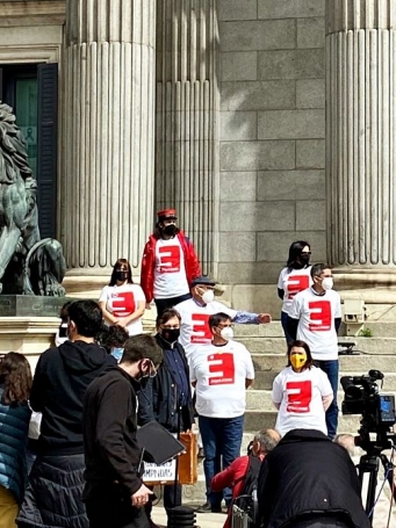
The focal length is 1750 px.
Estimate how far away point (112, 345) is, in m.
13.320
